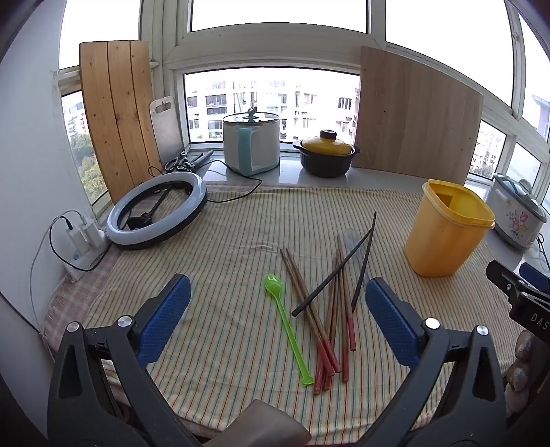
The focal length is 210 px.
Prompt: Say the depth of the striped cloth @ [223, 275].
Response: about 310 mm

Prompt: Let me check the distance from the striped cloth @ [223, 275] to the empty yellow container @ [446, 230].
Response: about 343 mm

Prompt: What's the distance to the yellow-lidded black pot @ [326, 155] from the camera position?
Response: about 527 mm

Prompt: Please tell me the depth of the white-blue cooker @ [251, 144] as seen from the camera.
Response: about 496 mm

Prompt: If you measured from the camera, would pixel [209, 124] or pixel [407, 193] be closer?
Response: pixel [407, 193]

